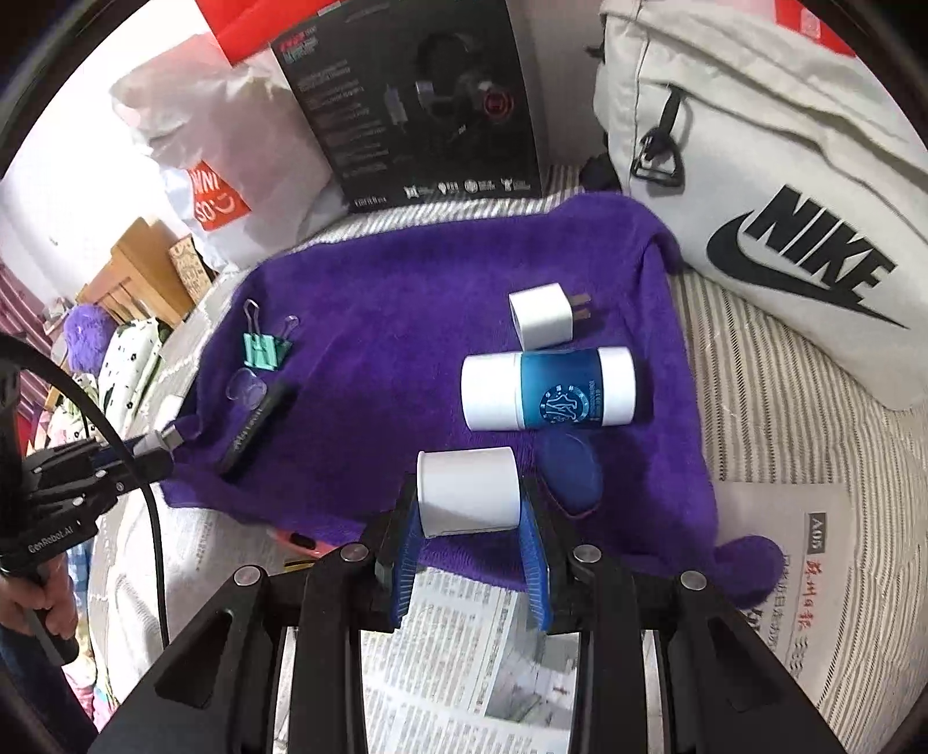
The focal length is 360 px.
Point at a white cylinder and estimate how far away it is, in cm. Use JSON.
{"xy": [468, 493], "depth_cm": 10.6}
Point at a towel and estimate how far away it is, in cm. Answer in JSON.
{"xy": [395, 290], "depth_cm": 25.3}
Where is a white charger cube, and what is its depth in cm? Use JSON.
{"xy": [543, 316], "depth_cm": 17.7}
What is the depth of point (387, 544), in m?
0.079
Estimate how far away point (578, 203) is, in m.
0.212
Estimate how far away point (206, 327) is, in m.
0.330
